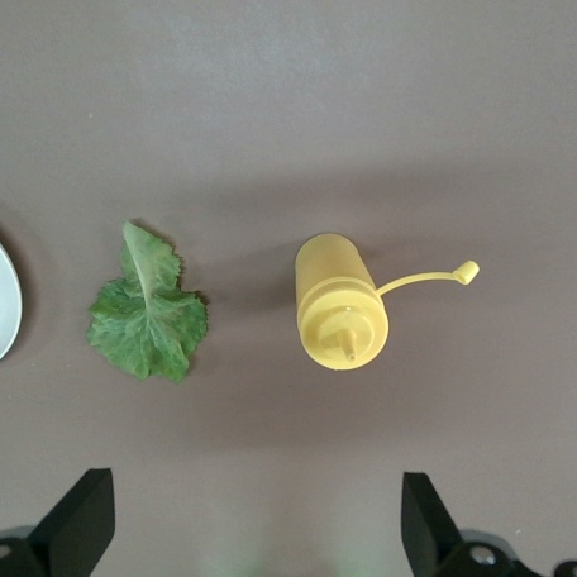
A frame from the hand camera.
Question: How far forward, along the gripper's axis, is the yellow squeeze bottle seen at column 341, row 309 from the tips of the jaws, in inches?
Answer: about 6.7 inches

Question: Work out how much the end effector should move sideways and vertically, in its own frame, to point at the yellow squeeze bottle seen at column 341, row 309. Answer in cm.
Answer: right by 4.3 centimetres, up by 3.8 centimetres

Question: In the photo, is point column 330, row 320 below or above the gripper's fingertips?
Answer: above

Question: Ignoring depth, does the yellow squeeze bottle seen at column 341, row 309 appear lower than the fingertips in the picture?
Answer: no

